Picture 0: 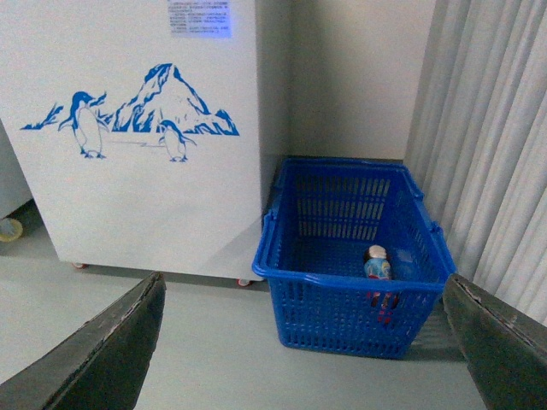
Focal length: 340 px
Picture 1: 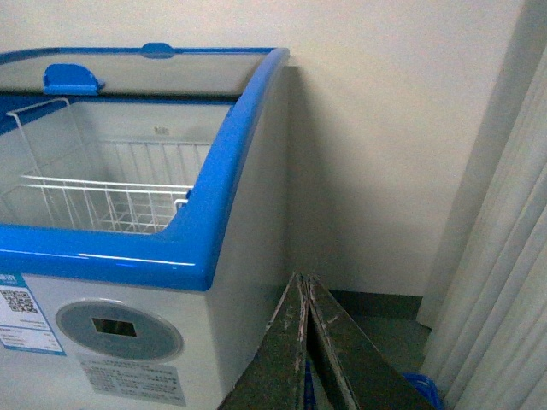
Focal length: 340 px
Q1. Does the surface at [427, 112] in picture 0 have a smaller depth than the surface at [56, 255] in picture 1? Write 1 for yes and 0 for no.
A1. 0

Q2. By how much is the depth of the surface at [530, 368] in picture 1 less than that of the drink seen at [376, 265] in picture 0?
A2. 28.6 cm

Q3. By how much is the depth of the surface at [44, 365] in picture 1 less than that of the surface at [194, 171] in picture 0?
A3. 32.8 cm

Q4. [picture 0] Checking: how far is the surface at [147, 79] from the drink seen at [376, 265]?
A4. 60.9 cm

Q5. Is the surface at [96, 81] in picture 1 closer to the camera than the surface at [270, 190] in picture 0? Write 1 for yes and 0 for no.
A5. 1

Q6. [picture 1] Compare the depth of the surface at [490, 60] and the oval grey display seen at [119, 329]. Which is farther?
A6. The surface at [490, 60]

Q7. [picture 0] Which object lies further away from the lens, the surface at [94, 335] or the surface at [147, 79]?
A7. The surface at [147, 79]

